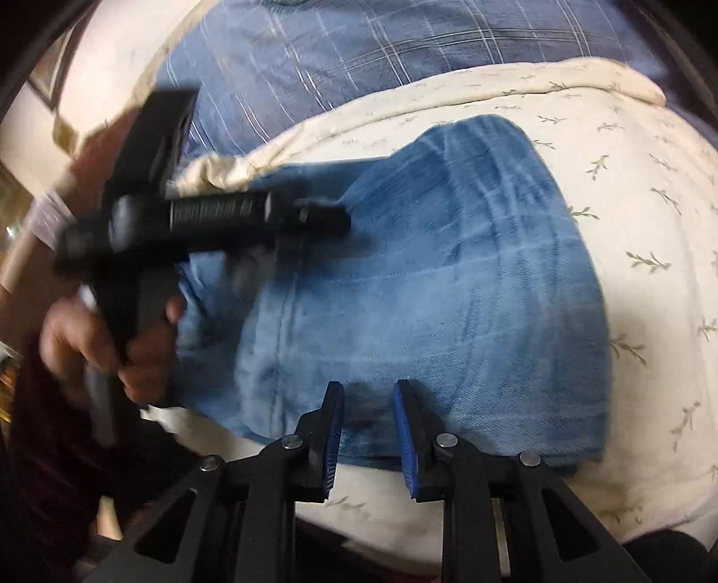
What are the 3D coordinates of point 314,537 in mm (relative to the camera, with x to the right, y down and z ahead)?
(-27, 126, 116)

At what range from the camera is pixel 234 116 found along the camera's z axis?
41.0cm

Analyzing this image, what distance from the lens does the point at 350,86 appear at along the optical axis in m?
0.329

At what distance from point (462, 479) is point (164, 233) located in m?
0.161

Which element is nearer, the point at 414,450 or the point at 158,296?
the point at 414,450

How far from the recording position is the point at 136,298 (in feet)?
0.374

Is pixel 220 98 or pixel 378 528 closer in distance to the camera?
pixel 378 528

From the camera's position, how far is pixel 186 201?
0.372ft

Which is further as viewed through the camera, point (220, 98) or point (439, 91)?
point (220, 98)

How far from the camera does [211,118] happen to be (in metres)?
0.418

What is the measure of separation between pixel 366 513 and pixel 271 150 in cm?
52.0

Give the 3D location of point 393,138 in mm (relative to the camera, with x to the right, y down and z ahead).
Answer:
(30, -176, 233)

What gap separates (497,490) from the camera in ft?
0.214

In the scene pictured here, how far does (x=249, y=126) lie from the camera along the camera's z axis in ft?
1.389

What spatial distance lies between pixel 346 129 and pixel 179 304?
0.987ft

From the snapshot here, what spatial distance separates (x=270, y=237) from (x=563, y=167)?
18.7 centimetres

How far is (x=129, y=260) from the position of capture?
10.4 cm

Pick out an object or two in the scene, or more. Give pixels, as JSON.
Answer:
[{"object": "folded pants", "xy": [448, 292]}]
